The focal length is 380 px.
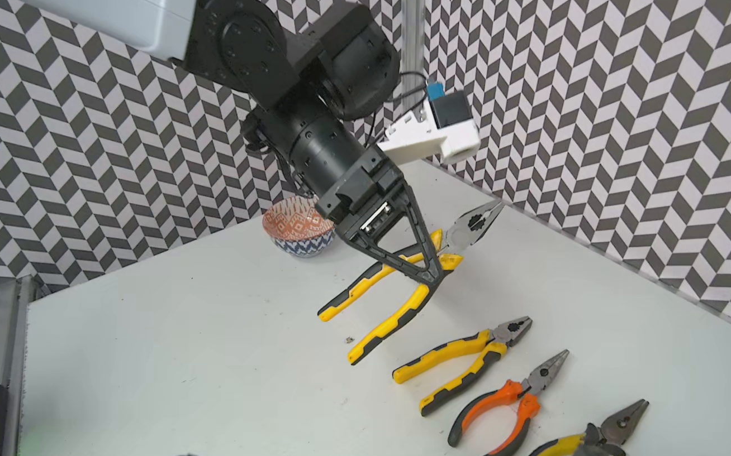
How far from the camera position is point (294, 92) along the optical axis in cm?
30.6

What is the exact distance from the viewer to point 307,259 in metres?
0.56

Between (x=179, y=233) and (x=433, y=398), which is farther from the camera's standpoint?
(x=179, y=233)

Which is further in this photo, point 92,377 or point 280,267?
point 280,267

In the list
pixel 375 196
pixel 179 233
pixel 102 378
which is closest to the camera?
pixel 375 196

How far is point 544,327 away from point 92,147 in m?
0.65

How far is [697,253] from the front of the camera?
0.46 m

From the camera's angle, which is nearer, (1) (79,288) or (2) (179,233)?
(1) (79,288)

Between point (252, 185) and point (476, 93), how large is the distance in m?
0.43

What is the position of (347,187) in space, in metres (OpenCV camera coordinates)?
(-0.013, -0.028, 0.288)

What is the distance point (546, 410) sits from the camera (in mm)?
360

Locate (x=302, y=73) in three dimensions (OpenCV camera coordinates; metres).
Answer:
(-0.050, -0.115, 0.308)

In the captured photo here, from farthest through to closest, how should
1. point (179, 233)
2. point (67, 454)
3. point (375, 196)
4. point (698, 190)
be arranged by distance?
point (179, 233) → point (698, 190) → point (67, 454) → point (375, 196)

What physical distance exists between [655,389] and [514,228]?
29.5 centimetres

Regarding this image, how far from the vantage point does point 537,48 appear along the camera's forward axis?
557 mm

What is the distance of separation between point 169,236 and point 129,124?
182 millimetres

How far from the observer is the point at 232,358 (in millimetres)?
414

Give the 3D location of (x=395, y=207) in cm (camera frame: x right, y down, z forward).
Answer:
(2.5, -1.4, 30.0)

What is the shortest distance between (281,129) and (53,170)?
42.5cm

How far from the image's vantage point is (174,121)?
0.58 metres

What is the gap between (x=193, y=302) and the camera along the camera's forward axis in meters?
0.49

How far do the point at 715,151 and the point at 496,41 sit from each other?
0.32 meters

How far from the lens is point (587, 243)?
1.872ft
